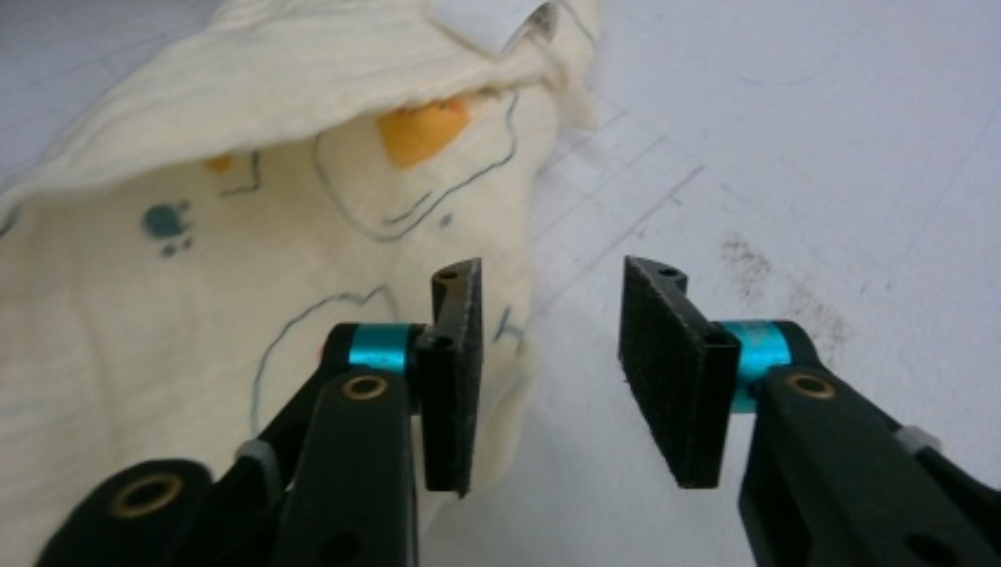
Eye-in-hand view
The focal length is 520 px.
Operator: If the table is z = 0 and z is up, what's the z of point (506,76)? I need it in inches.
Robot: 0.6 inches.
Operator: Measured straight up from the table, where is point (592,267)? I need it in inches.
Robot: 0.0 inches.
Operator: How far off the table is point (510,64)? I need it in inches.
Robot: 0.7 inches.
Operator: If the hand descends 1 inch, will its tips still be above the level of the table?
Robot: Yes.
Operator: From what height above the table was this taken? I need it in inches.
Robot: 5.5 inches.
